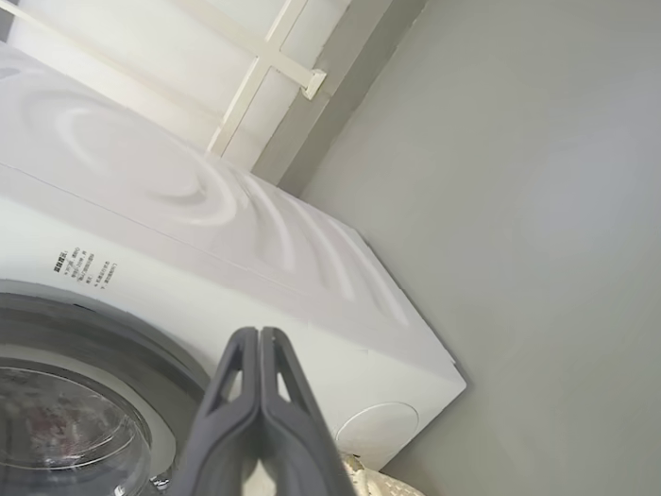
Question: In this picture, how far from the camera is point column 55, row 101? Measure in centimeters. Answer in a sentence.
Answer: The camera is separated from point column 55, row 101 by 55.6cm.

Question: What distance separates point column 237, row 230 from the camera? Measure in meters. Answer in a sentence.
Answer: The distance from the camera to point column 237, row 230 is 0.563m.

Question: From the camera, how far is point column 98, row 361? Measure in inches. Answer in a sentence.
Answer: The camera sees point column 98, row 361 at a depth of 14.7in.

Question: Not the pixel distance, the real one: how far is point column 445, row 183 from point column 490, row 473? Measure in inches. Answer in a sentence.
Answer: Taking depth into account, point column 445, row 183 and point column 490, row 473 are 18.4in apart.

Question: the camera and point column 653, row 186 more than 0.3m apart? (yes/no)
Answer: Yes

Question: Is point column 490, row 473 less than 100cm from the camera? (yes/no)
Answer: Yes

